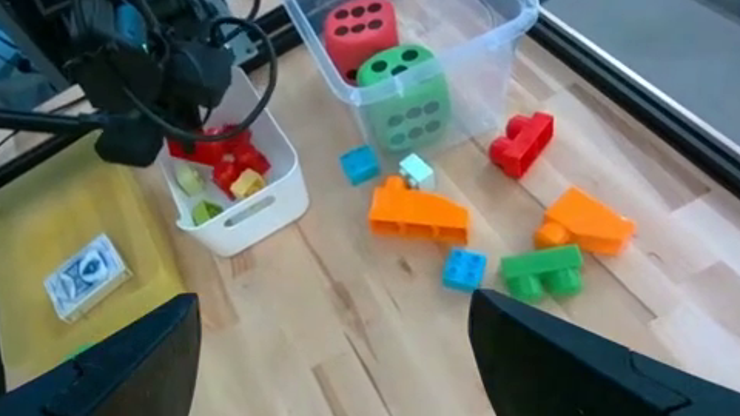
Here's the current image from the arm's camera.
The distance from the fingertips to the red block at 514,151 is 438 millimeters.
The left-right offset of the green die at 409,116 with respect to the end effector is 92 millimeters to the right.
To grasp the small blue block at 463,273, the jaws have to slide right.
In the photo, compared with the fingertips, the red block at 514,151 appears higher.
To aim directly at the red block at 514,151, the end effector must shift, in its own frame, down.
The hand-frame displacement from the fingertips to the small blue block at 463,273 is 139 millimeters to the right, 137 millimeters down and 316 millimeters forward.
